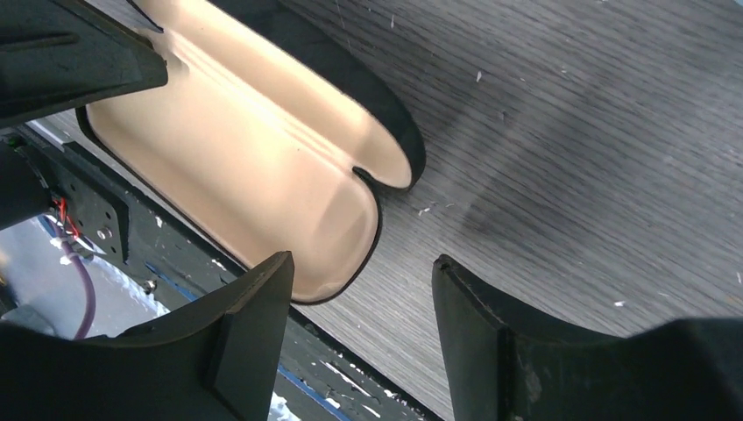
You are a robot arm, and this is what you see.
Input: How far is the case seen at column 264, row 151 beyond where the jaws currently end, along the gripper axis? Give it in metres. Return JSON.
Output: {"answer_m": 0.049}
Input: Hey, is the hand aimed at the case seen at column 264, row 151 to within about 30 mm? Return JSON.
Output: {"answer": false}
